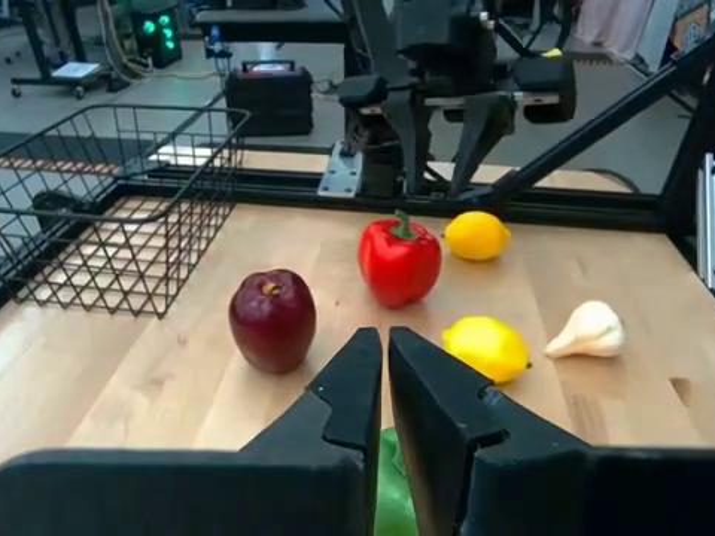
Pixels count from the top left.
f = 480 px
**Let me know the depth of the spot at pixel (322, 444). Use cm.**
5.9

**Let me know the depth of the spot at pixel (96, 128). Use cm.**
327.5

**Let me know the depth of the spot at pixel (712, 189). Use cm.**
55.7

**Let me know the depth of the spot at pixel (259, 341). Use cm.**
37.1

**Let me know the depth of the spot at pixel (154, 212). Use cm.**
63.3

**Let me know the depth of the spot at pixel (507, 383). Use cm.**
40.8

